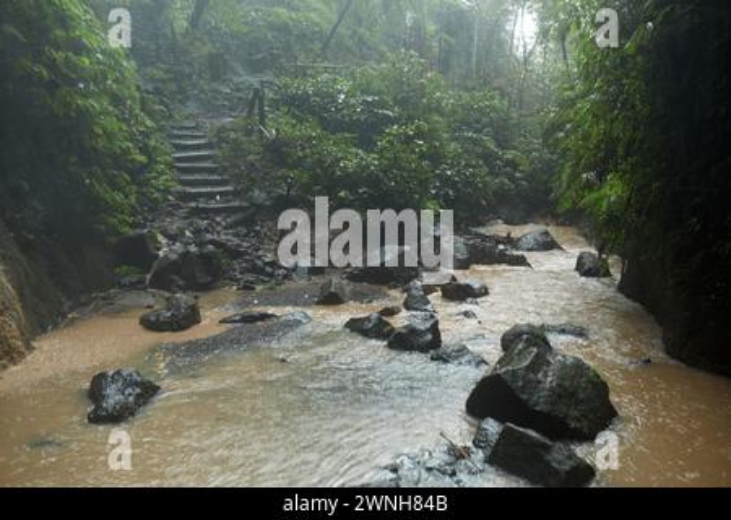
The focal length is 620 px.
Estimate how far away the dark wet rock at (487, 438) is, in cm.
502.0
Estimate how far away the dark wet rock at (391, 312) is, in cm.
897.7
